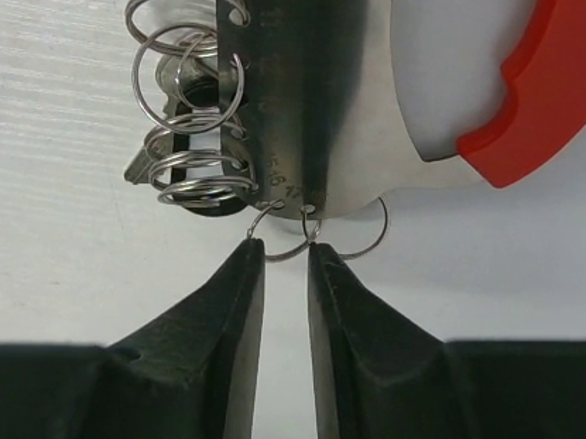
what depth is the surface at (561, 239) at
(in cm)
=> 16.6 cm.
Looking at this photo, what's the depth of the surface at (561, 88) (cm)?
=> 11.5 cm.
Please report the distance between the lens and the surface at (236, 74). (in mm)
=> 112 mm.
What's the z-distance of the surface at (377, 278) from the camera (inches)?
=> 7.3 in.
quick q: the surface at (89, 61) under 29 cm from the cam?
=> Yes.
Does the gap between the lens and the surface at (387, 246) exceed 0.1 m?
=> Yes.
